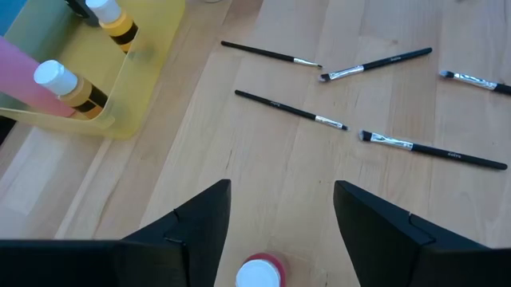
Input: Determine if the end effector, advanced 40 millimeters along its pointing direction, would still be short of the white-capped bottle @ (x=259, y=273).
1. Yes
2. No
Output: 2
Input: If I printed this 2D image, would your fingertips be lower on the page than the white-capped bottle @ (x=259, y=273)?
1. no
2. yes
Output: 1
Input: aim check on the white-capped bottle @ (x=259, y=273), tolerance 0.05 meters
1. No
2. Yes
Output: 1
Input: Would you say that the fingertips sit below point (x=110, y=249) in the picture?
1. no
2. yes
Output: 1
